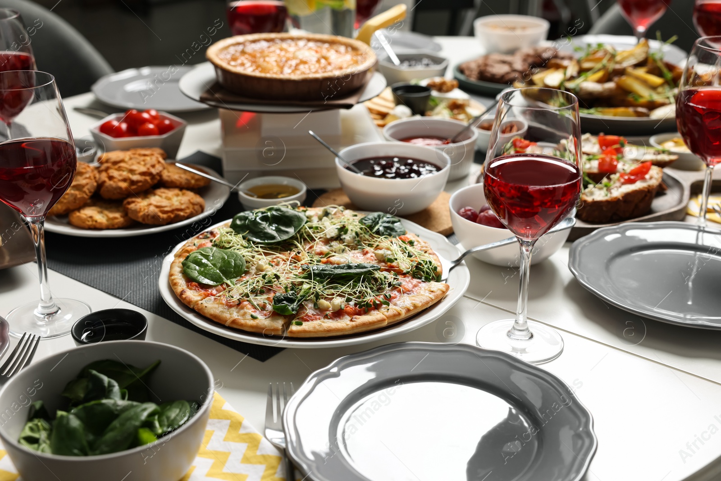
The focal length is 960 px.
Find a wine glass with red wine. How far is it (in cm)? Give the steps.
Pixel: (532, 199)
Opposite edges: (521, 358), (540, 89)
Size in pixels = √((540 − 521)² + (358 − 89)²) = 270 px
Real size ≈ 25.2 cm
Depth = focal length × real size / size in pixels = 960 × 25.2 / 270 = 89.6 cm
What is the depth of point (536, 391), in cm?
85.8
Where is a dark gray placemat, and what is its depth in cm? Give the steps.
Pixel: (140, 264)
Opposite edges: (45, 243), (281, 349)
Size in pixels = √((281 − 45)² + (349 − 243)²) = 259 px
Real size ≈ 29.6 cm
Depth = focal length × real size / size in pixels = 960 × 29.6 / 259 = 109.7 cm
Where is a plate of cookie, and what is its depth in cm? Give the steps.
Pixel: (133, 196)
Opposite edges: (52, 206), (227, 187)
Size in pixels = √((227 − 52)² + (206 − 187)²) = 176 px
Real size ≈ 21.1 cm
Depth = focal length × real size / size in pixels = 960 × 21.1 / 176 = 115.1 cm
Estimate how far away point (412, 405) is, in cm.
86.4
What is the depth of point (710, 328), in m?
0.942
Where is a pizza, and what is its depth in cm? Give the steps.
Pixel: (307, 272)
Opposite edges: (171, 272), (441, 270)
Size in pixels = √((441 − 171)² + (272 − 270)²) = 270 px
Real size ≈ 27.7 cm
Depth = focal length × real size / size in pixels = 960 × 27.7 / 270 = 98.5 cm
